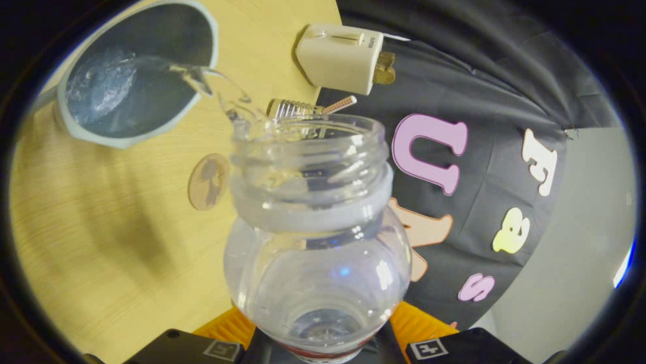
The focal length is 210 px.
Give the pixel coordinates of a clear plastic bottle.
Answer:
[317,258]

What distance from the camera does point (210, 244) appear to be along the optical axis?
1.151 ft

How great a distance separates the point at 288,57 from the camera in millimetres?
388

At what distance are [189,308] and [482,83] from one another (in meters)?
1.371

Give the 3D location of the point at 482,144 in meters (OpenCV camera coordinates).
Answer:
(0.675, -0.213, 0.724)

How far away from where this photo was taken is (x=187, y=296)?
279 mm

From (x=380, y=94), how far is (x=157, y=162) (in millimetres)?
805

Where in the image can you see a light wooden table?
[101, 239]

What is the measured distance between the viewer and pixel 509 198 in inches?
27.82

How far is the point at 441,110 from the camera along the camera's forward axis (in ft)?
2.444

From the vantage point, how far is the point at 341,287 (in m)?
0.065

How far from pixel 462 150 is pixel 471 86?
38.0cm

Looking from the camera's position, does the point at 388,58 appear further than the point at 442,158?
No

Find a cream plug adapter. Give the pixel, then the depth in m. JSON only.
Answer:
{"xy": [340, 55], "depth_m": 0.356}

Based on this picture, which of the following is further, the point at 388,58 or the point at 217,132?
the point at 388,58

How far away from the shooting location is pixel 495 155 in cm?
71.5

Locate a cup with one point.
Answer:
(134, 69)

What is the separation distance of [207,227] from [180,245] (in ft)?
0.247

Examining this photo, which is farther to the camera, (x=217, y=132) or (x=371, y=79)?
(x=371, y=79)

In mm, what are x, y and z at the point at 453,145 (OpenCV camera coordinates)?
(522, -186, 746)

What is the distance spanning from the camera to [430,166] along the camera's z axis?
761 mm

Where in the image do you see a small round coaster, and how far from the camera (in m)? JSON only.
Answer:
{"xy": [208, 181], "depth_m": 0.301}
